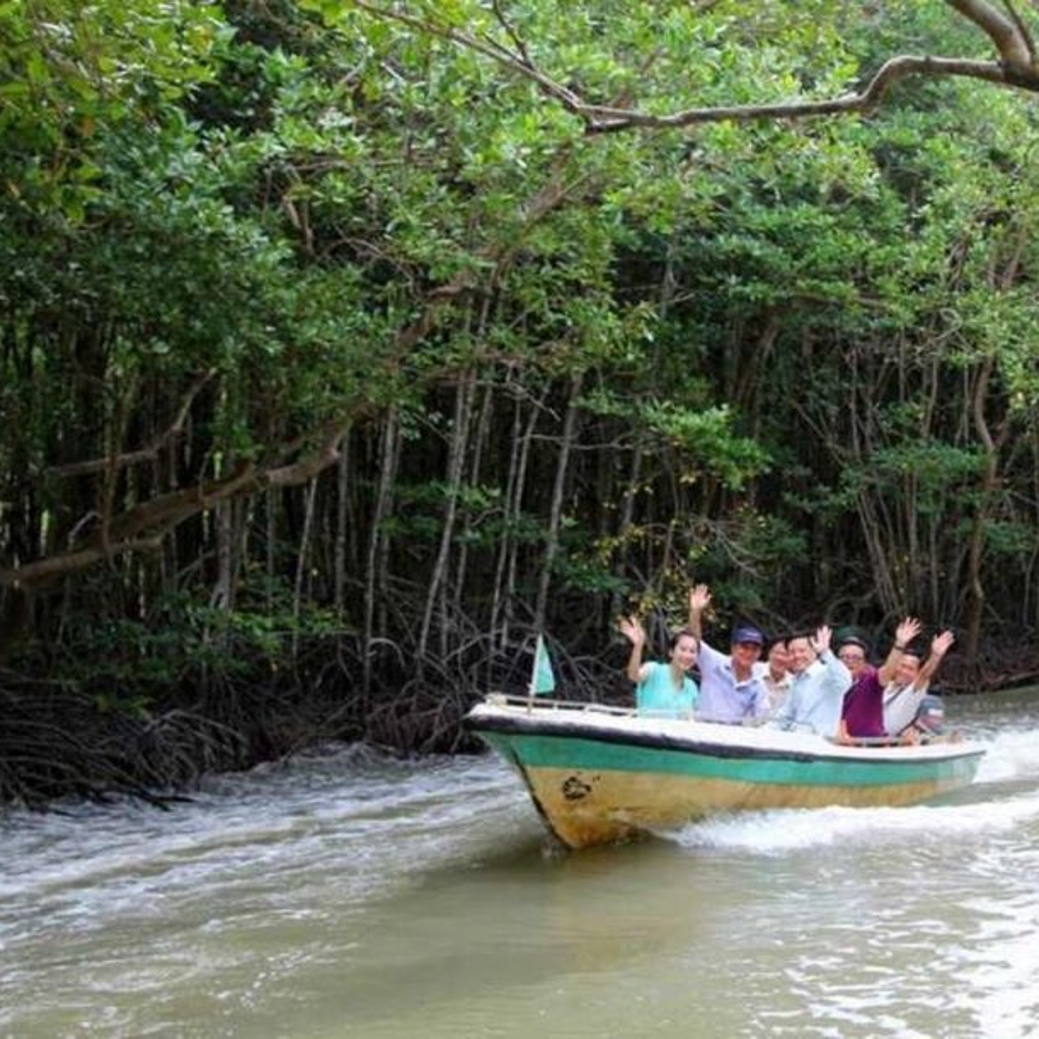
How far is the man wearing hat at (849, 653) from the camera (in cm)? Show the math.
Endpoints: (839, 631), (863, 672)
Physical span ≈ 28.4 cm
Span in pixels = √((863 − 839)² + (672 − 631)²) = 48 px
Focal length ≈ 1580 px
Distance = focal length × physical span ÷ span in pixels = 1580 × 28.4 ÷ 48 = 934.8 cm
